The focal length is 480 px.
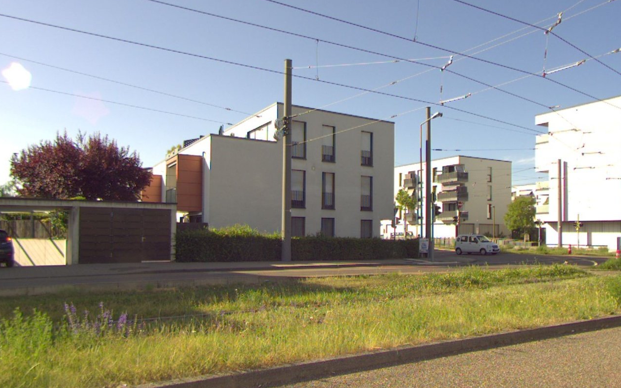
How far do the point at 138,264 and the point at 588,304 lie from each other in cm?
1563

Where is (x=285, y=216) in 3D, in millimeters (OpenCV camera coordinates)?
(-1294, 1085, 24496)

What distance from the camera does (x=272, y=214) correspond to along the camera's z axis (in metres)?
28.8

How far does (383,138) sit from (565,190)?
1431 inches

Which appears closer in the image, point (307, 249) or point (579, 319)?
point (579, 319)

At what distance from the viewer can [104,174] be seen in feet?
85.4

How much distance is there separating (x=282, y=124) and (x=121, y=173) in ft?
31.6

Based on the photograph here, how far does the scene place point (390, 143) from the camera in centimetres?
3447

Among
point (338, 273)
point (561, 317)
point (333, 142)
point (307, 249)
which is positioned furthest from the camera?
point (333, 142)

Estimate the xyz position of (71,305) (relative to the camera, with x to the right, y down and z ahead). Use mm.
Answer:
(-4446, 1992, 8752)

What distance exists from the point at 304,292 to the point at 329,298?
1057 millimetres

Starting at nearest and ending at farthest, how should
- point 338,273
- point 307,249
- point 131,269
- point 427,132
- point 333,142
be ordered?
point 338,273
point 131,269
point 307,249
point 333,142
point 427,132

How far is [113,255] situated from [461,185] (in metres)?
64.0

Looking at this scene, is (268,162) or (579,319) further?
(268,162)

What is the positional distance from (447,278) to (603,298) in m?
4.92

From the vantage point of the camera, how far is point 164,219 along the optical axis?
21.6 m

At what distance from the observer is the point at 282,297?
10.0 metres

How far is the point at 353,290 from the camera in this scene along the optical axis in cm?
1138

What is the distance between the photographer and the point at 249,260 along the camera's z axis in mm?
21844

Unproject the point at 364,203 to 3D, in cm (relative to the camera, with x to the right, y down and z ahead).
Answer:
(363, 62, 3293)

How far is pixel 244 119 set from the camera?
33.5 meters

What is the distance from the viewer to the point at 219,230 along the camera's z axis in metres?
22.9

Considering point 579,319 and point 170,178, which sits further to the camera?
point 170,178
